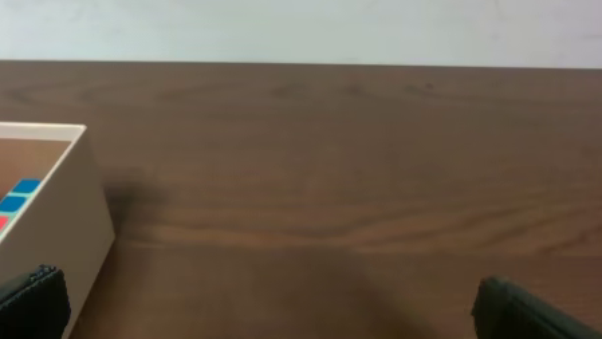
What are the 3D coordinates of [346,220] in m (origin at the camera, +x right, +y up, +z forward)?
(0.036, -0.040, 0.357)

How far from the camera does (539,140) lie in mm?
472

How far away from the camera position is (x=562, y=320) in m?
0.076

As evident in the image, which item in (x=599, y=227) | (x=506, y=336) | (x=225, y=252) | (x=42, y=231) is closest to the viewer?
(x=506, y=336)

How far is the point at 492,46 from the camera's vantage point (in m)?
0.595

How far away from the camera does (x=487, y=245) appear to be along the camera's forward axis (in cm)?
34.3

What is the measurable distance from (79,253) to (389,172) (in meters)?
0.270

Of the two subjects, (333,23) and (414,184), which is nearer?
(414,184)

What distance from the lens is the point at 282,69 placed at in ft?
1.915

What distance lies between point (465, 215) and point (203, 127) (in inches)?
10.57

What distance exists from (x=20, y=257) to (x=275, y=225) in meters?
0.186

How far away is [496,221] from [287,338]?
20.1cm

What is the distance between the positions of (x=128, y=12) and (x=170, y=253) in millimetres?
375

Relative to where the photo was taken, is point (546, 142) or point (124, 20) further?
point (124, 20)

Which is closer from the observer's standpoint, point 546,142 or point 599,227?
point 599,227

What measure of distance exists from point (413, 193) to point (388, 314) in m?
0.129

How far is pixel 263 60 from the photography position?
593mm

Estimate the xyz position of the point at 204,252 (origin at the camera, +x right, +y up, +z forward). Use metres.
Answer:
(-0.072, -0.061, 0.321)

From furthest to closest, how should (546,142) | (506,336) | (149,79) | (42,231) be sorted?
(149,79) → (546,142) → (42,231) → (506,336)

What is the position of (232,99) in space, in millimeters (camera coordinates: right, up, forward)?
(-82, 84, 512)

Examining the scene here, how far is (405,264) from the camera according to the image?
325mm

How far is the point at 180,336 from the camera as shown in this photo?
10.47 inches

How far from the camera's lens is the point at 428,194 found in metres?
0.390
